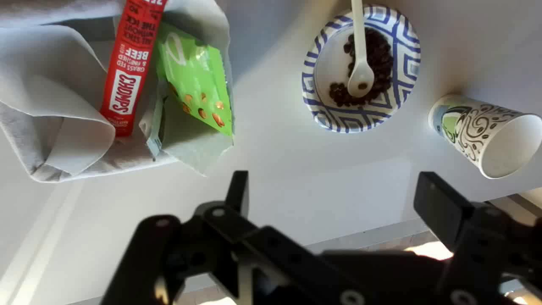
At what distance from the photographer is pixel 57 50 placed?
0.277 metres

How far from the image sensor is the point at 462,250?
0.291 ft

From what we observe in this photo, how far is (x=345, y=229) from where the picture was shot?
54.5 cm

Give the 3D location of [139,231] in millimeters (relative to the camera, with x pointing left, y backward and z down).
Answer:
(45, -105, 26)

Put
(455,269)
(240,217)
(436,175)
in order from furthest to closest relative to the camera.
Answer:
(436,175) → (240,217) → (455,269)

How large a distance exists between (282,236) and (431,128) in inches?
17.65

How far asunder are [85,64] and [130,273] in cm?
27.8

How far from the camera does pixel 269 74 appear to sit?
1.229 ft

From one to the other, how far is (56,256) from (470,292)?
0.505 meters

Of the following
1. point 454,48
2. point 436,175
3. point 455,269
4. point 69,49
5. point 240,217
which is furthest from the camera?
point 454,48

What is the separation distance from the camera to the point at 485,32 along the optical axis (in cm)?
41.7

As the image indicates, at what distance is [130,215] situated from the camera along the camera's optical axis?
16.69 inches

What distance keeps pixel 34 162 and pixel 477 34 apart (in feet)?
1.725

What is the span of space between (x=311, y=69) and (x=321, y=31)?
0.132 feet

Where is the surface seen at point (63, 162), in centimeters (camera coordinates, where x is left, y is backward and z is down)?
(18.1, -27.0, 0.8)

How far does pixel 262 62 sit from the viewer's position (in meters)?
0.366

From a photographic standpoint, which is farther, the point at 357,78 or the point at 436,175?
the point at 357,78

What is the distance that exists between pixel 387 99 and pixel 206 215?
1.146 ft

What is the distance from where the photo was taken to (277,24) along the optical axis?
1.142 feet

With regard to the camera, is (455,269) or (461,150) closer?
(455,269)

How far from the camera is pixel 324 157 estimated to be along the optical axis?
1.498 ft

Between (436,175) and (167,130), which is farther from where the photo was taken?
(167,130)

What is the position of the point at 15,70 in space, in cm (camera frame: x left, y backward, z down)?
(19.9, -24.1, -6.4)
